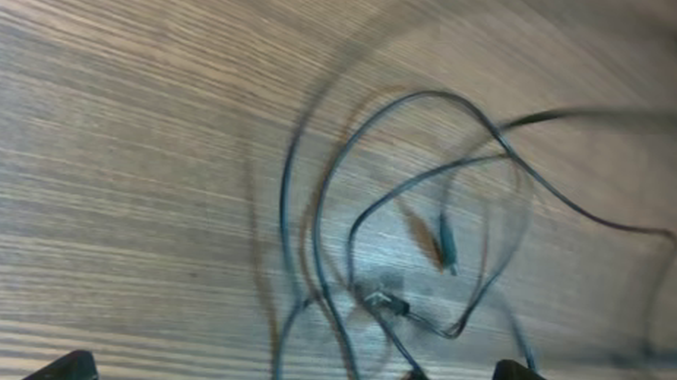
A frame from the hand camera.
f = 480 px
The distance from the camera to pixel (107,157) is 20.7 cm.
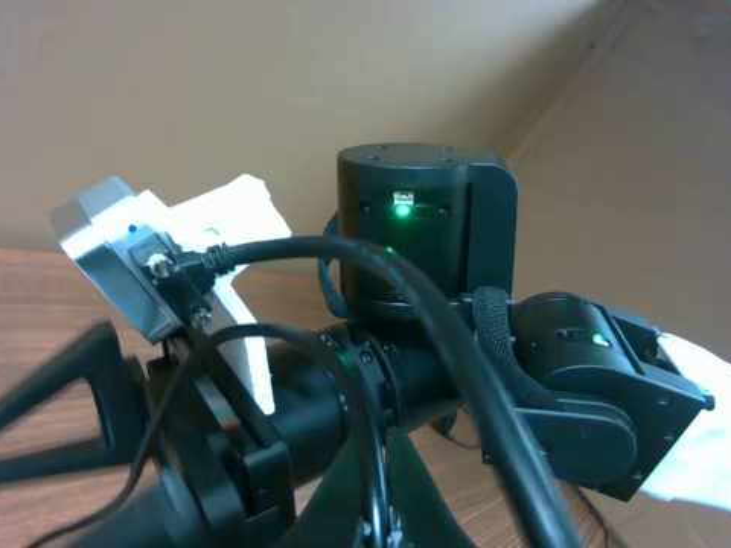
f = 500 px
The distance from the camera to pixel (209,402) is 15.1 cm.
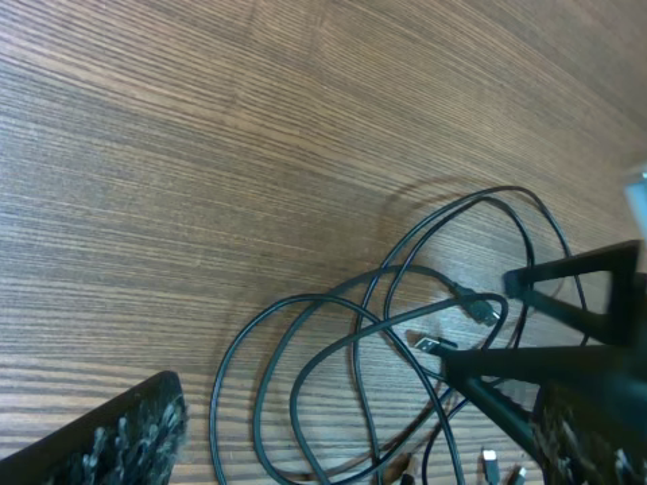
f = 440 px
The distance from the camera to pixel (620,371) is 13.6 cm.
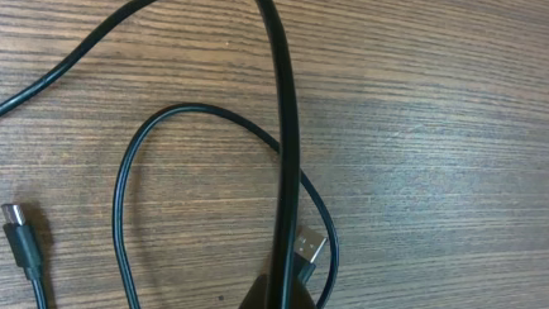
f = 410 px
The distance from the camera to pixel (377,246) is 20.1 cm.
